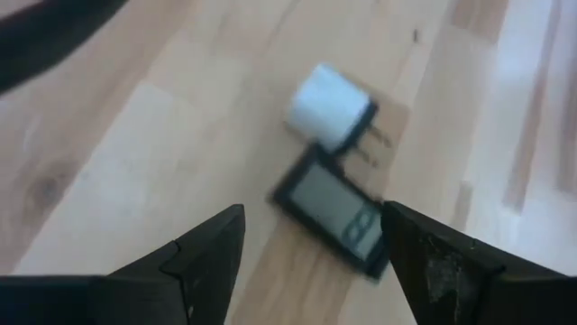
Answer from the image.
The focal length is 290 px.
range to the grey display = 13 centimeters.
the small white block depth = 13 centimeters.
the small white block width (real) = 4 centimeters.
